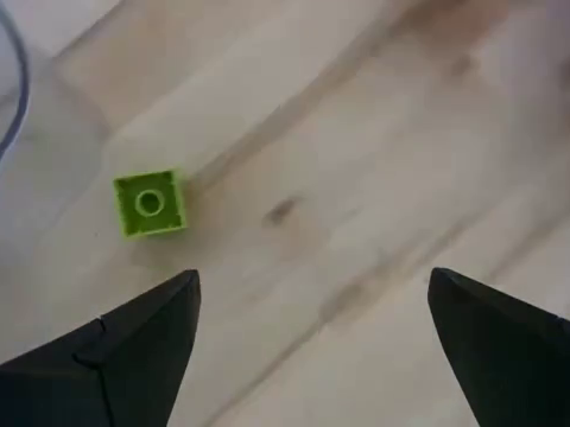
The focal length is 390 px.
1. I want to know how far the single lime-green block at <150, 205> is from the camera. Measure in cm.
19.8
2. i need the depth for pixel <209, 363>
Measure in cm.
22.7
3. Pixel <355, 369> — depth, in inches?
9.5
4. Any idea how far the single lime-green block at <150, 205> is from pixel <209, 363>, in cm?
10.1
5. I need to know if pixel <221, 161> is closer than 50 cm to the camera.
Yep.
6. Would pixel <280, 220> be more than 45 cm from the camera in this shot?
Nope.
